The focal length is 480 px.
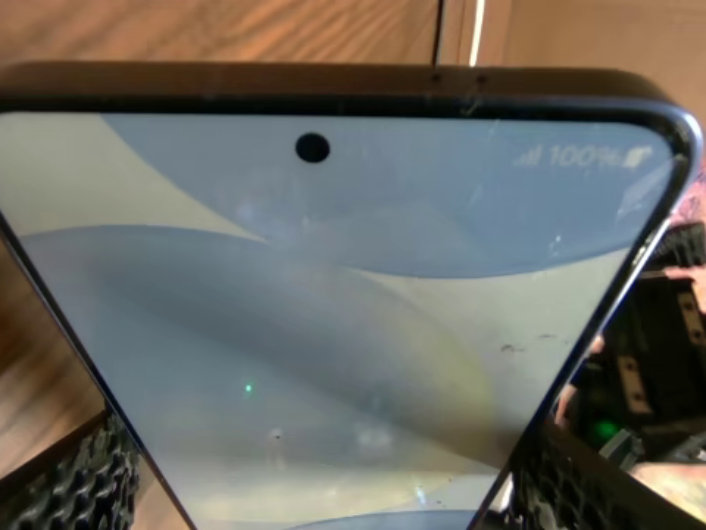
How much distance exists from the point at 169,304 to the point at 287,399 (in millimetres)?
26

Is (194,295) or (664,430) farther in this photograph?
(664,430)

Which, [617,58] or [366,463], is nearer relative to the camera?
[366,463]

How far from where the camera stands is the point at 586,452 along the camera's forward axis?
7.5 centimetres

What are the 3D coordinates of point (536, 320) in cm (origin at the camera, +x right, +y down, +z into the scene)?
(2.5, 0.8, 6.7)

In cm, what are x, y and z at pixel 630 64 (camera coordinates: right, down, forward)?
(41.4, -30.0, 72.3)

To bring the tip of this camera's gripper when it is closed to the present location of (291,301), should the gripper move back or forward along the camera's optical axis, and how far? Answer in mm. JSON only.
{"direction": "back", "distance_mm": 29}

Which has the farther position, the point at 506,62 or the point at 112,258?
the point at 506,62

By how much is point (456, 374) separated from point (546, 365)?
0.013m

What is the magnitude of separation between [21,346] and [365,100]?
0.090 metres

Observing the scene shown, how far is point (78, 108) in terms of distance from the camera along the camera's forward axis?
4.8 cm

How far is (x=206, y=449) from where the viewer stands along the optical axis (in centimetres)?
8.9

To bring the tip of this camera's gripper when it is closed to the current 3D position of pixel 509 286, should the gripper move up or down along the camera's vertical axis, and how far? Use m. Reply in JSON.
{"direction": "up", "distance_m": 0.031}

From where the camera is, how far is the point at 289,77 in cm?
5.1

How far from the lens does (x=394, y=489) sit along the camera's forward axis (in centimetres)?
9.7

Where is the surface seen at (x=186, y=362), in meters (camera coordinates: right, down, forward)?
(-0.026, 0.015, 0.074)

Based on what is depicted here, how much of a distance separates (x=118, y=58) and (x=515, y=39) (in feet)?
2.560

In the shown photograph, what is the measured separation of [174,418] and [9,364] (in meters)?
0.040

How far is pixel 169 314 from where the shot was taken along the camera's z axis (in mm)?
67

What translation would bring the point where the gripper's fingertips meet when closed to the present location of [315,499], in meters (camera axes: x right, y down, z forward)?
(-0.004, 0.016, 0.005)

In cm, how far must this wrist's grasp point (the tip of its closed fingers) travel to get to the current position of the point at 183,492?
3.4

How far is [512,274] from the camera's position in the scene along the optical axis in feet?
0.204

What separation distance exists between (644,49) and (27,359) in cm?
84.8

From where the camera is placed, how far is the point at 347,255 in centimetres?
6.1

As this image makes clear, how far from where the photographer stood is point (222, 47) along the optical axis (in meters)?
0.131

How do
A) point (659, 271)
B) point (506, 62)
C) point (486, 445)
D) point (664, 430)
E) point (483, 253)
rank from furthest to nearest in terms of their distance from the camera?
point (506, 62) > point (659, 271) > point (664, 430) > point (486, 445) > point (483, 253)

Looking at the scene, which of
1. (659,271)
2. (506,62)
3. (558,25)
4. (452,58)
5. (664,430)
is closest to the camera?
(664,430)
